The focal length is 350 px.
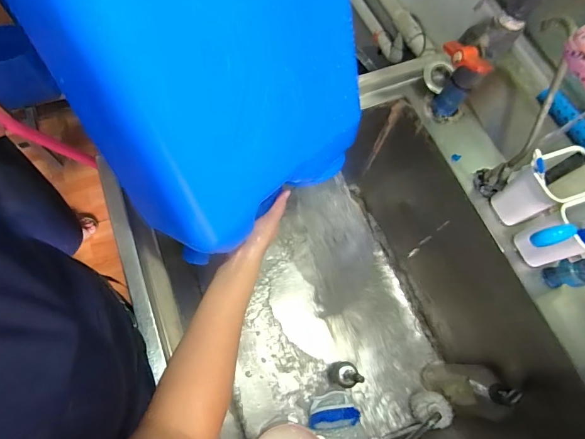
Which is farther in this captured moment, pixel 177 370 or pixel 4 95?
pixel 4 95

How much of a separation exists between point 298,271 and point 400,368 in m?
0.340

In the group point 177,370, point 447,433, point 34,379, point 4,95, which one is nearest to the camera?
point 34,379

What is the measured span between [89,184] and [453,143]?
53.77 inches

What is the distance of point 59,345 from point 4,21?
4.827 ft

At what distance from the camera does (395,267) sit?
3.112ft

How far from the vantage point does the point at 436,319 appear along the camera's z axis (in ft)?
2.918

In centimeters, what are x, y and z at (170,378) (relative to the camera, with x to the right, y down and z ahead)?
(-13.3, 17.3, 36.7)

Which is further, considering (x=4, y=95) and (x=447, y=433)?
(x=4, y=95)

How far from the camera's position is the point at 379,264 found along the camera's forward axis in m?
0.958

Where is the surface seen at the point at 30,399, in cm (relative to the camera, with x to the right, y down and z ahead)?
(-14.4, 9.9, 18.0)

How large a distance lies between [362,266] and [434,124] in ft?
0.968

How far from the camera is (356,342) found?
879 millimetres

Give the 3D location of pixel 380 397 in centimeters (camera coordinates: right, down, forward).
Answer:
(20.4, 42.0, 82.9)

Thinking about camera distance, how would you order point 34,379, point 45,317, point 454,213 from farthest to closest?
point 454,213
point 45,317
point 34,379

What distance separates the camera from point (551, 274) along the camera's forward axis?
0.563 meters

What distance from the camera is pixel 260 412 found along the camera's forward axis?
31.42 inches

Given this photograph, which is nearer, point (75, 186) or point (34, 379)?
point (34, 379)

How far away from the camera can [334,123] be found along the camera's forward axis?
18.55 inches

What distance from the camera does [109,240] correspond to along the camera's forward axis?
1371 millimetres

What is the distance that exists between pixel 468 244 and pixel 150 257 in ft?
2.591

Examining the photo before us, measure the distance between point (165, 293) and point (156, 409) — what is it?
0.213 meters

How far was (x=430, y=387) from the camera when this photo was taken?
2.693ft
